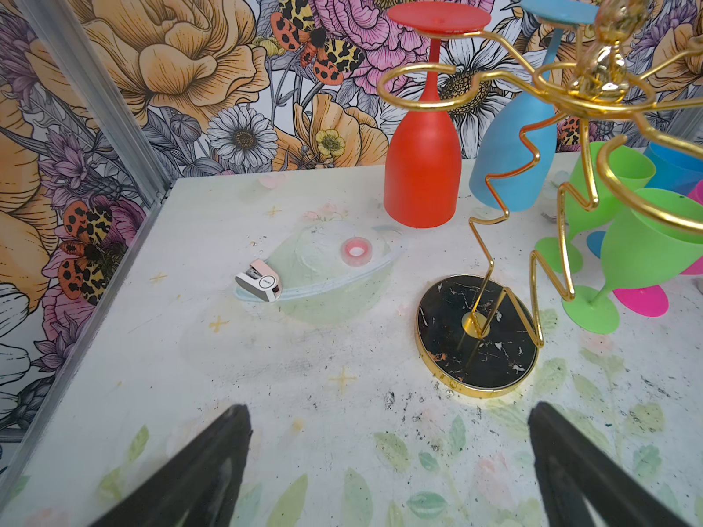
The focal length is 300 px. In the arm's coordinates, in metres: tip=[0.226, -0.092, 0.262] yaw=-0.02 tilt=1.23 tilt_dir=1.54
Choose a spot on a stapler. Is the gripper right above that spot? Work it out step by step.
Stapler: at (258, 284)
Spot straight below the gripper: (380, 512)
Gap right in the picture ≈ -0.172 m
Gap up in the picture ≈ 0.225 m
Picture right, in the arm's axes = (cos(yaw), sin(yaw)) = (cos(-0.02), sin(-0.02)) = (1.000, -0.020)
Picture up, in the arm's axes = (-sin(yaw), cos(yaw)) = (0.020, 1.000)
Move = gap right · picture right + gap up · picture up = -0.172 · (1.000, -0.020) + 0.225 · (0.020, 1.000) = (-0.167, 0.228) m
Goal = tip + move = (0.226, -0.092) + (-0.167, 0.228) = (0.059, 0.136) m
Distance to move = √((-0.167)² + 0.228²) = 0.283 m
Lined up (within 0.02 m)? 0.283 ≥ 0.02, so no
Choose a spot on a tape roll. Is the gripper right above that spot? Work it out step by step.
Tape roll: at (356, 250)
Spot straight below the gripper: (380, 512)
Gap right in the picture ≈ -0.044 m
Gap up in the picture ≈ 0.307 m
Picture right, in the arm's axes = (cos(yaw), sin(yaw)) = (cos(-0.02), sin(-0.02)) = (1.000, -0.020)
Picture up, in the arm's axes = (-sin(yaw), cos(yaw)) = (0.020, 1.000)
Move = gap right · picture right + gap up · picture up = -0.044 · (1.000, -0.020) + 0.307 · (0.020, 1.000) = (-0.038, 0.308) m
Goal = tip + move = (0.226, -0.092) + (-0.038, 0.308) = (0.188, 0.216) m
Distance to move = √((-0.038)² + 0.308²) = 0.310 m
Lined up (within 0.02 m)? 0.310 ≥ 0.02, so no
